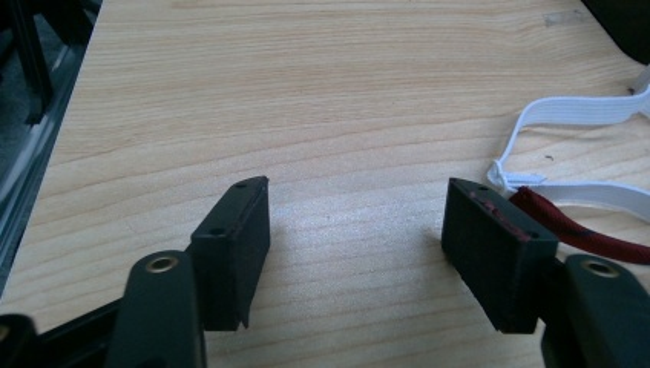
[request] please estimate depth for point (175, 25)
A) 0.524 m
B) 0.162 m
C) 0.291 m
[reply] B) 0.162 m
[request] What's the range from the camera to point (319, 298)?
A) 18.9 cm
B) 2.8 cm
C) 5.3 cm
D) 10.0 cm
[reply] D) 10.0 cm
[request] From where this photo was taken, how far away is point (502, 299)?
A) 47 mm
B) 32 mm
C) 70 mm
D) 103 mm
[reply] C) 70 mm
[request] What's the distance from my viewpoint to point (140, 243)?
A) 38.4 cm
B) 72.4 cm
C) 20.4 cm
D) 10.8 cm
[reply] D) 10.8 cm
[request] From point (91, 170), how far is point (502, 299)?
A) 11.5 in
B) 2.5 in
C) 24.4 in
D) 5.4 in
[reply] D) 5.4 in
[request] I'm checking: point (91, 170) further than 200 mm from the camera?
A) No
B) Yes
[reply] A) No
